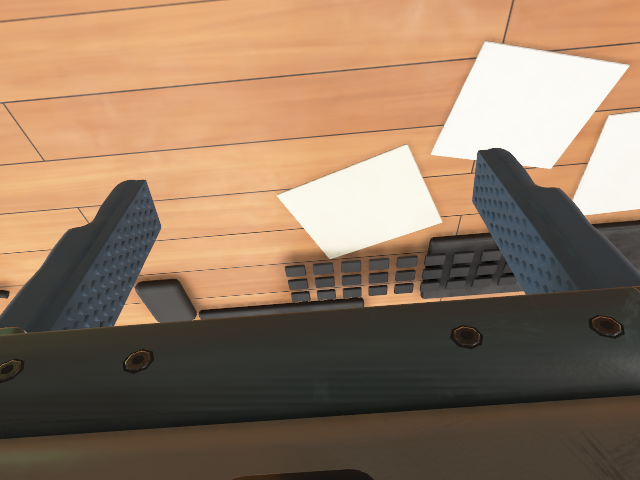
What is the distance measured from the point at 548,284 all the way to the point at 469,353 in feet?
0.175

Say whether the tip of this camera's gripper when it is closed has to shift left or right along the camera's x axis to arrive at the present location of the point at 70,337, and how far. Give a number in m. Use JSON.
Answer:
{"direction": "left", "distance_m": 0.039}

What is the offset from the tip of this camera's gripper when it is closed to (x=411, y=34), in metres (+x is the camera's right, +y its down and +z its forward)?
(0.111, -0.225, 0.391)

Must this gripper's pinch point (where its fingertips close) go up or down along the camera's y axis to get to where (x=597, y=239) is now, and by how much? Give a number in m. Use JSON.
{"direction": "down", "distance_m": 0.017}

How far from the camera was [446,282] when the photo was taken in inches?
36.98

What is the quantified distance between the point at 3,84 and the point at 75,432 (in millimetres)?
664

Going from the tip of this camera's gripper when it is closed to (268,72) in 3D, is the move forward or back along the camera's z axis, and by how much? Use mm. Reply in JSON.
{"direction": "forward", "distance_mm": 421}

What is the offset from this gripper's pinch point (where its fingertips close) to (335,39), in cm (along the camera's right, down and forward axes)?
(2.1, -21.9, 39.1)

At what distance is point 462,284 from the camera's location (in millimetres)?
936

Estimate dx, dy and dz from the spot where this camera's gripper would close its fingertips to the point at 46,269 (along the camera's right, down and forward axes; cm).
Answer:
(-6.6, 2.5, -4.4)

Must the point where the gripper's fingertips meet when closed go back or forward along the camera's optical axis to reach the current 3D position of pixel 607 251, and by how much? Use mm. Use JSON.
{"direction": "back", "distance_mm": 58}

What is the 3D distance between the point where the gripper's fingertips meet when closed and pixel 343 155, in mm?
545

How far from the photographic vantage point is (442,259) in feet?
2.837

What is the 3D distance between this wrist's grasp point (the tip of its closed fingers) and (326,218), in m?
0.637

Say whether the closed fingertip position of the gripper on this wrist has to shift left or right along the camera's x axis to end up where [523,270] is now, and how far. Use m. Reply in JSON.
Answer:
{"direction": "right", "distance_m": 0.056}

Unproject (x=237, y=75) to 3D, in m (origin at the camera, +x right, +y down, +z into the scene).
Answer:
(-0.103, -0.205, 0.585)

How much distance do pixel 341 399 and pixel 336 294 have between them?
3.090 ft

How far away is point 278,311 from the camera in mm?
1009

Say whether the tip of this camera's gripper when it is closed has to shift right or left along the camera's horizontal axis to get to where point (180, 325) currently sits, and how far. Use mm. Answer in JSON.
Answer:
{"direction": "left", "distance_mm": 21}

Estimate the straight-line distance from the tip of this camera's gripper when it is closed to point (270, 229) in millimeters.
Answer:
664
